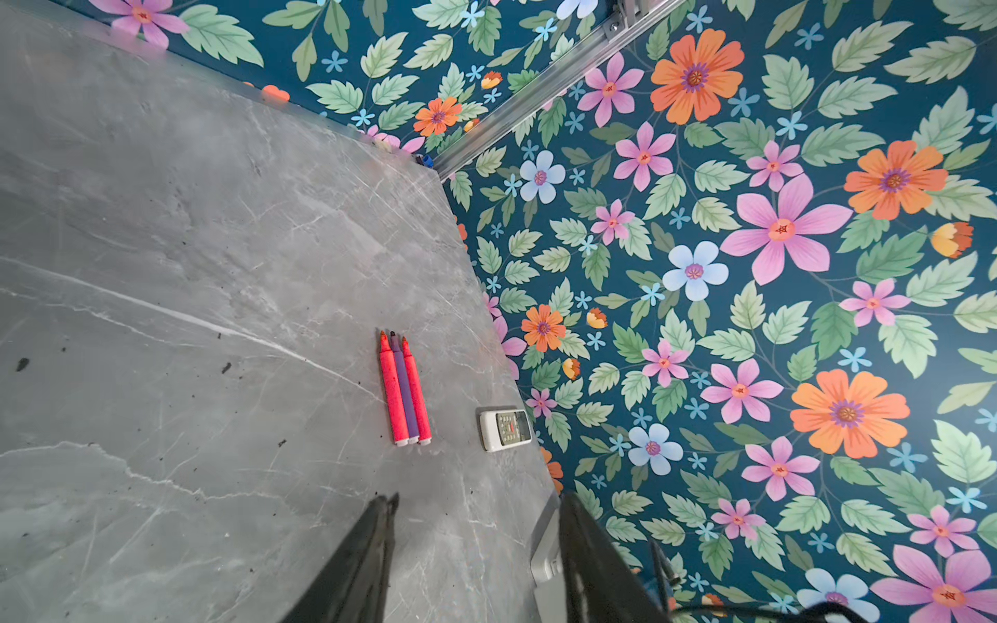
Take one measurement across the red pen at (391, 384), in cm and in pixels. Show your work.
True size ≈ 12.2 cm
Opposite edges: (381, 332), (403, 445)
Apparent size = √((403 - 381)² + (445 - 332)²) = 115 px
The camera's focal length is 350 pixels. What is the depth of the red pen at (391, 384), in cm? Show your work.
Distance from the camera = focal length · true size / apparent size = 350 · 12.2 / 115 = 37.1 cm
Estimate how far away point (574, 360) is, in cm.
67.7
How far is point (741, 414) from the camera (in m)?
0.56
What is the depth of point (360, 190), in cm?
47.9
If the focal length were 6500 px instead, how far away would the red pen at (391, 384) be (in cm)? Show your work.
Distance from the camera = focal length · true size / apparent size = 6500 · 12.2 / 115 = 689.6 cm
